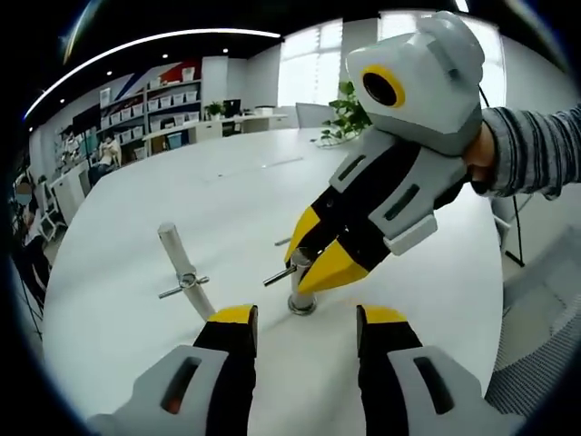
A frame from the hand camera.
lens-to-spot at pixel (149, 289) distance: 6.2 inches
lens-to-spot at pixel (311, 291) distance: 4.8 inches
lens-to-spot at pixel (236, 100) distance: 109.2 inches
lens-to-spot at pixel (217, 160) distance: 21.8 inches
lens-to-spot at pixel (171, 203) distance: 12.3 inches
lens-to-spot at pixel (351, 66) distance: 3.2 inches
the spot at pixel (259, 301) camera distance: 6.7 inches
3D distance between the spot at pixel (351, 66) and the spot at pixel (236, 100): 142.1 inches
